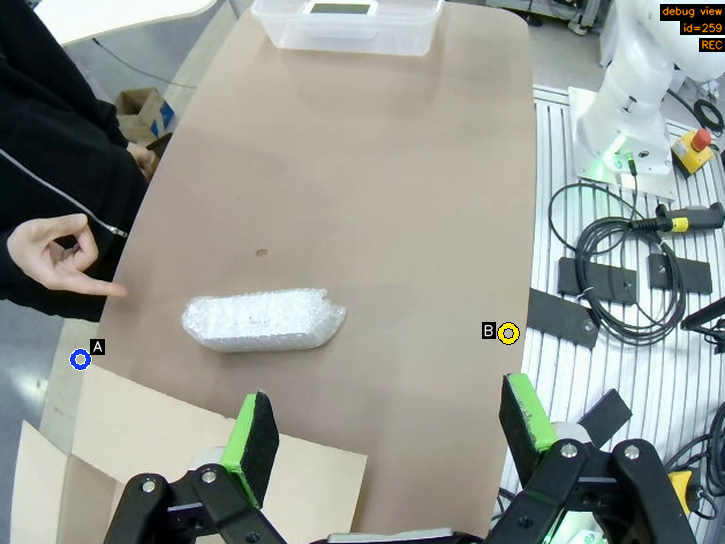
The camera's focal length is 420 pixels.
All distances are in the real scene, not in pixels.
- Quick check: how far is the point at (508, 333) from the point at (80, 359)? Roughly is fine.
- 1795 millimeters
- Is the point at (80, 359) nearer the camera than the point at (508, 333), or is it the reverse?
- the point at (508, 333)
